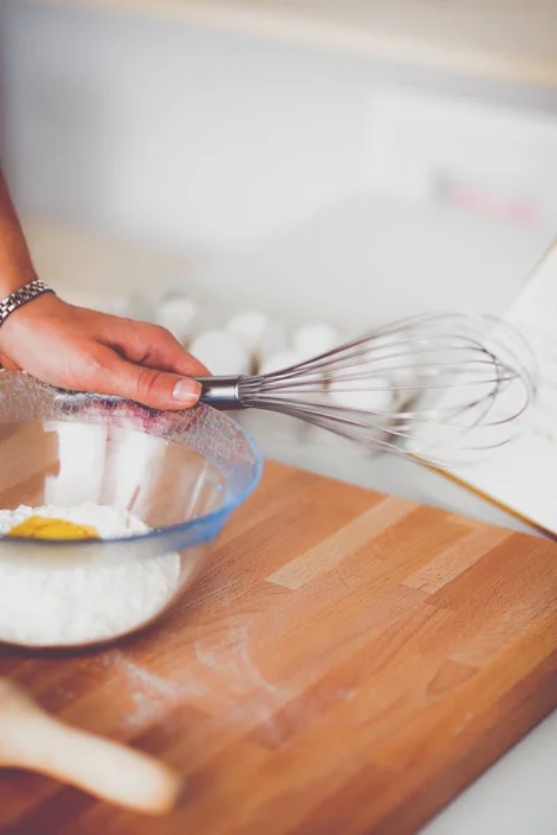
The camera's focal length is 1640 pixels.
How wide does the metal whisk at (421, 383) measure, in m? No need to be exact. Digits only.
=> 0.09
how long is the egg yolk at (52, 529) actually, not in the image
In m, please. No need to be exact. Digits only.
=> 0.05
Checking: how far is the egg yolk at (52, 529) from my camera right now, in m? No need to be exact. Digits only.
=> 0.85
